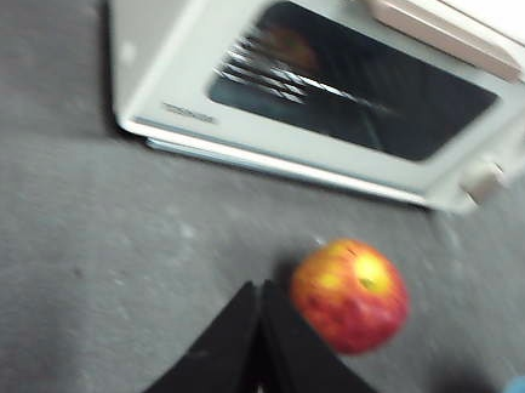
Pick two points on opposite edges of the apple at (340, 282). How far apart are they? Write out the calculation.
True size ≈ 7.2 cm
Endpoints: (314, 252), (389, 338)
Apparent size = √((389 − 314)² + (338 − 252)²) = 114 px
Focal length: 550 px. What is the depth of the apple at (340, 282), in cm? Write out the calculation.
Depth = focal length × true size / apparent size = 550 × 7.2 / 114 = 34.7 cm
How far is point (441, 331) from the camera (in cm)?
46.9
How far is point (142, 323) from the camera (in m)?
0.321
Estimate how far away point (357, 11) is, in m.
0.335
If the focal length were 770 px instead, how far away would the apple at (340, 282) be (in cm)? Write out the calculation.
Depth = focal length × true size / apparent size = 770 × 7.2 / 114 = 48.6 cm
